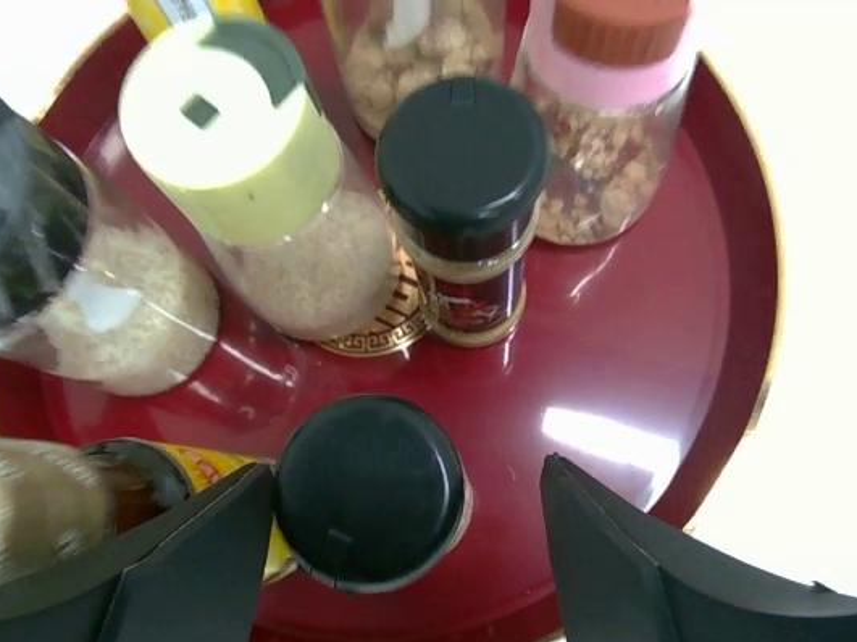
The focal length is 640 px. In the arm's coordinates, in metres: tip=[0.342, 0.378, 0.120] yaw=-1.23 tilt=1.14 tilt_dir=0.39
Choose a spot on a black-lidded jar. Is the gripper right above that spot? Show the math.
Black-lidded jar: at (462, 157)
Where the gripper would land: (406, 475)
Gap right in the picture ≈ 0.017 m
Gap up in the picture ≈ 0.069 m
Picture right, in the arm's axes = (cos(yaw), sin(yaw)) = (cos(-1.23), sin(-1.23)) = (0.334, -0.942)
Picture up, in the arm's axes = (-sin(yaw), cos(yaw)) = (0.942, 0.334)
Move = gap right × picture right + gap up × picture up = 0.017 × (0.334, -0.942) + 0.069 × (0.942, 0.334) = (0.071, 0.007) m
New position = tip + move = (0.342, 0.378) + (0.071, 0.007) = (0.413, 0.385) m
Distance to move = √(0.071² + 0.007²) = 0.071 m
Lined up (within 0.02 m)? 0.071 ≥ 0.02, so no
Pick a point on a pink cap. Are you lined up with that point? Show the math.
Pink cap: at (591, 84)
Where the gripper would land: (406, 475)
Gap right in the picture ≈ 0.051 m
Gap up in the picture ≈ 0.102 m
Picture right, in the arm's axes = (cos(yaw), sin(yaw)) = (cos(-1.23), sin(-1.23)) = (0.334, -0.942)
Picture up, in the arm's axes = (-sin(yaw), cos(yaw)) = (0.942, 0.334)
Move = gap right × picture right + gap up × picture up = 0.051 × (0.334, -0.942) + 0.102 × (0.942, 0.334) = (0.113, -0.014) m
New position = tip + move = (0.342, 0.378) + (0.113, -0.014) = (0.455, 0.364) m
Distance to move = √(0.113² + (-0.014)²) = 0.114 m
Lined up (within 0.02 m)? 0.114 ≥ 0.02, so no
